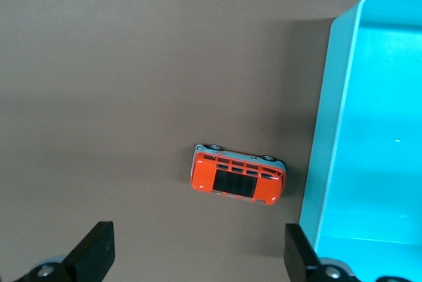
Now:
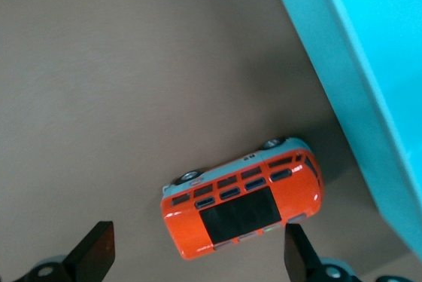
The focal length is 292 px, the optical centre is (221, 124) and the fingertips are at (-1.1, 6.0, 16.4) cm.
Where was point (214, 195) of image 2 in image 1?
[228, 166]
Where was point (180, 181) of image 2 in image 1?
[210, 147]
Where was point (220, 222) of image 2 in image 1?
[223, 180]
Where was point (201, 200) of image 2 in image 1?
[221, 164]
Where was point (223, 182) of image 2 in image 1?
[235, 162]
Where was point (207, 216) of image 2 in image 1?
[219, 173]
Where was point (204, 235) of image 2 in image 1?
[211, 182]
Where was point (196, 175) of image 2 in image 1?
[220, 149]
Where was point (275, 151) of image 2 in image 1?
[268, 163]
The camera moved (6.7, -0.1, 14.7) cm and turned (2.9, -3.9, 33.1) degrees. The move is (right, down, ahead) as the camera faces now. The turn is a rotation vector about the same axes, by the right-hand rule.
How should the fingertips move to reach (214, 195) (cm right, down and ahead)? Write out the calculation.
Match in image 1: (228, 166)
Lens distortion: small
Without the rotation = (228, 166) rotated by (-2.9, 3.9, -33.1) degrees = (273, 164)
Disparity in x = 273 - 214 = 59 px
Pixels from centre = 273 - 221 = 52 px
Depth = (focal length · move right - pixels from centre · move ahead) / disparity = (292 · 6.7 - 52 · 14.7) / 59 = (1956.4 - 764.4) / 59 = 1192 / 59 = 20.2 cm
Right of the camera = (x - centre x) · depth / focal length = (214 - 221) · 20.2 / 292 = -0.5 cm
Down from the camera = (y - centre y) · depth / focal length = (195 - 124) · 20.2 / 292 = 4.9 cm
From the fingertips = (right, down, depth) - fingertips = (-0.5, 4.9, 20.2) - (-1.1, 6.0, 16.4) = (0.6, -1.1, 3.8) cm
Between the fingers? no
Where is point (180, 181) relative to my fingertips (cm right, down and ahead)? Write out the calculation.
Match in image 1: (210, 147)
Lens distortion: small
Without the rotation = (210, 147) rotated by (-2.9, 3.9, -33.1) degrees = (247, 158)
Disparity in x = 247 - 180 = 67 px
Pixels from centre = 247 - 221 = 26 px
Depth = (focal length · move right - pixels from centre · move ahead) / disparity = (292 · 6.7 - 26 · 14.7) / 67 = (1956.4 - 382.2) / 67 = 1574.2 / 67 = 23.5 cm
Right of the camera = (x - centre x) · depth / focal length = (180 - 221) · 23.5 / 292 = -3.3 cm
Down from the camera = (y - centre y) · depth / focal length = (181 - 124) · 23.5 / 292 = 4.6 cm
From the fingertips = (right, down, depth) - fingertips = (-3.3, 4.6, 23.5) - (-1.1, 6.0, 16.4) = (-2.2, -1.4, 7.1) cm
Between the fingers? no
